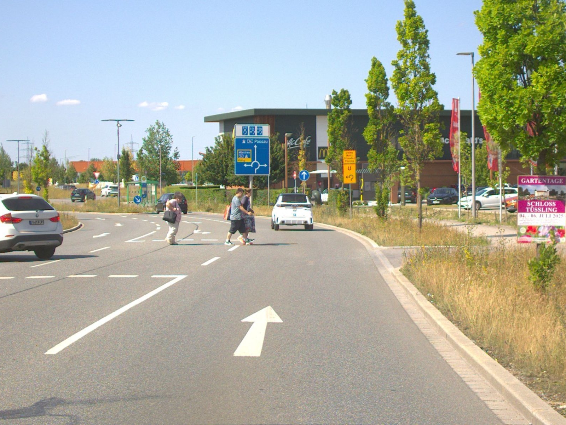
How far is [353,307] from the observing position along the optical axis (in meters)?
15.9

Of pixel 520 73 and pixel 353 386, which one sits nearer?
pixel 353 386

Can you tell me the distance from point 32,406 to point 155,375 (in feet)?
5.24

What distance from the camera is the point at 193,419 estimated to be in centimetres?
805

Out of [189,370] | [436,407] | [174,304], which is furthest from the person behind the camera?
[174,304]

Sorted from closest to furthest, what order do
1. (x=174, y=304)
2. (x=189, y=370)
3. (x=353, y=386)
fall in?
(x=353, y=386), (x=189, y=370), (x=174, y=304)

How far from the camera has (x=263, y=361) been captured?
1081 centimetres

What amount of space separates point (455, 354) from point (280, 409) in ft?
11.0

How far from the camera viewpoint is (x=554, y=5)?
14.9m

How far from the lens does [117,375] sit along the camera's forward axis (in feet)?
32.5

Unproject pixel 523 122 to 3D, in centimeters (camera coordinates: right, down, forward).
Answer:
(297, -110, 1500)

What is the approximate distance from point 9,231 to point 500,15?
15.0 m

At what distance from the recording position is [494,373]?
383 inches

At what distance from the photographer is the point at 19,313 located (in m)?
14.9

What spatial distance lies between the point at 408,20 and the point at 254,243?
8070 mm

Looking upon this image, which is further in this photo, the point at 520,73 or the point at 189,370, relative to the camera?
the point at 520,73

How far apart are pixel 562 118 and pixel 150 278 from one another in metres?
8.84

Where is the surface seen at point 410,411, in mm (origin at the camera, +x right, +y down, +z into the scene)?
(893, 1388, 8538)

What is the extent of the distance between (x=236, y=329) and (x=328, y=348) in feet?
5.73

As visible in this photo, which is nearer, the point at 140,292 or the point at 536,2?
the point at 536,2

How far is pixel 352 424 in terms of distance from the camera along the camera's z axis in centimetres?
797

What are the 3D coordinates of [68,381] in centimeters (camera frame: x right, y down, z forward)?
(-171, 134, 961)

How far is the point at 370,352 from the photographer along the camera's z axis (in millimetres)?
11494
